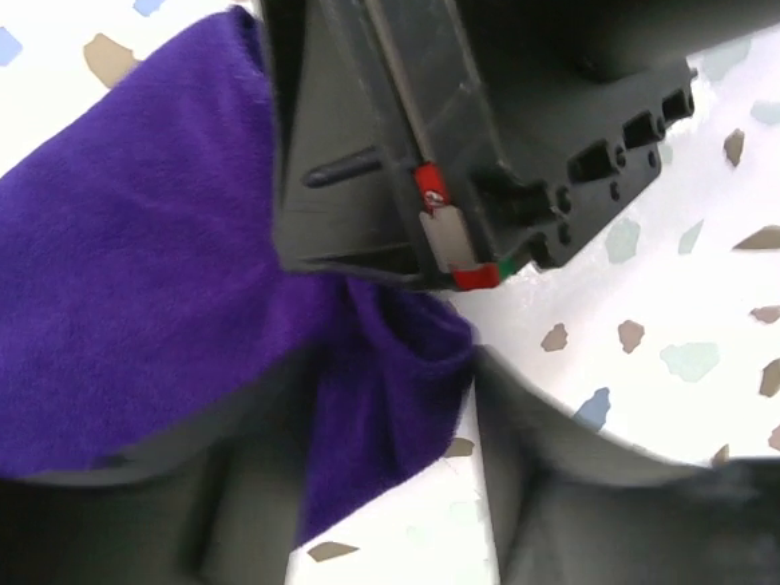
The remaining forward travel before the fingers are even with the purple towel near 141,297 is 1.4 cm.
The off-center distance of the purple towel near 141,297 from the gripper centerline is 7.3 cm left.
